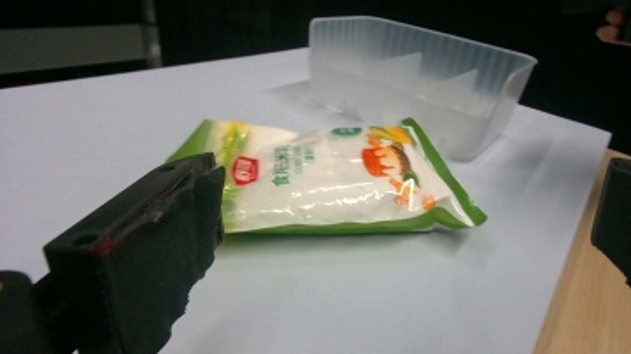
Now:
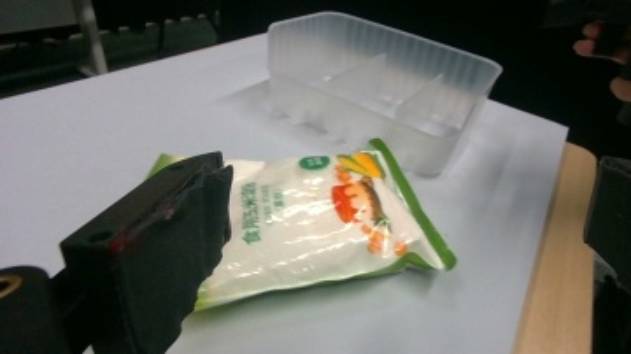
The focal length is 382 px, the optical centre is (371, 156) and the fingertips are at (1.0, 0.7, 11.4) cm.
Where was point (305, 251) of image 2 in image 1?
[332, 196]
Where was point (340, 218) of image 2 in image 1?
[369, 172]
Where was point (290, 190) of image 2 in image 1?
[321, 149]
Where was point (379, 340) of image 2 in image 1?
[403, 287]
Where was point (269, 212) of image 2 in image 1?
[299, 163]
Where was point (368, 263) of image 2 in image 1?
[395, 213]
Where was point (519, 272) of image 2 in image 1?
[557, 243]
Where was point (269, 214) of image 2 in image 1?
[299, 165]
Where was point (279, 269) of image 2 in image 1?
[305, 209]
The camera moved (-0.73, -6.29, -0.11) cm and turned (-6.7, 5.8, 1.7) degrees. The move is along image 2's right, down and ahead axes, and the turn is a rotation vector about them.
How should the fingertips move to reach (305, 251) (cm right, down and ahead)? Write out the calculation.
In image 1: (332, 196)
Lens distortion: small
Corrected for the turn = (332, 196) rotated by (6.7, -5.8, -1.7) degrees = (293, 153)
Shift in y = 153 - 251 = -98 px
Pixels from centre = 153 - 156 = -3 px
Depth = (focal length * move down - pixels from centre * move ahead) / shift = (382 * (-6.29) - (-3) * (-0.11)) / (-98) = (-2402.78 - 0.33) / (-98) = -2403.11 / (-98) = 24.5 cm
Right of the camera = (x - centre x) * depth / focal length = (305 - 371) * 24.5 / 382 = -4.2 cm
Down from the camera = (y - centre y) * depth / focal length = (251 - 156) * 24.5 / 382 = 6.1 cm
Offset = (right, down, depth) - fingertips = (-4.2, 6.1, 24.5) - (1.0, 0.7, 11.4) = (-5.2, 5.4, 13.1) cm
Between the fingers? no
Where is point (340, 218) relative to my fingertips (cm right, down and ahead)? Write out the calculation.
In image 1: (369, 172)
Lens distortion: small
Corrected for the turn = (369, 172) rotated by (6.7, -5.8, -1.7) degrees = (330, 128)
Shift in y = 128 - 218 = -90 px
Pixels from centre = 128 - 156 = -28 px
Depth = (focal length * move down - pixels from centre * move ahead) / shift = (382 * (-6.29) - (-28) * (-0.11)) / (-90) = (-2402.78 - 3.08) / (-90) = -2405.86 / (-90) = 26.7 cm
Right of the camera = (x - centre x) * depth / focal length = (340 - 371) * 26.7 / 382 = -2.2 cm
Down from the camera = (y - centre y) * depth / focal length = (218 - 156) * 26.7 / 382 = 4.3 cm
Offset = (right, down, depth) - fingertips = (-2.2, 4.3, 26.7) - (1.0, 0.7, 11.4) = (-3.2, 3.6, 15.3) cm
Between the fingers? no
